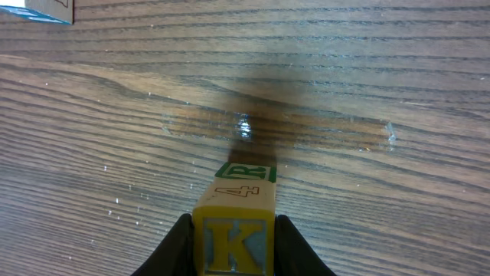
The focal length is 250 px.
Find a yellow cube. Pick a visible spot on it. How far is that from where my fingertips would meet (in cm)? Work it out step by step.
Where the fingertips would meet: pixel (242, 228), depth ≈ 9.5 cm
Yellow cube: pixel (233, 215), depth ≈ 8.2 cm
Forward = object depth - fingertip depth = 8.2 - 9.5 = -1.3 cm
Right of the fingertips ≈ -0.3 cm
Down from the fingertips ≈ -0.9 cm
Total distance = sqrt(forward^2 + right^2 + down^2) = sqrt((-1.3)^2 + (-0.3)^2 + (-0.9)^2) = 1.6 cm
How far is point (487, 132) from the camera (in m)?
0.125
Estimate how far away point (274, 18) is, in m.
0.132
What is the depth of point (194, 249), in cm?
8.4
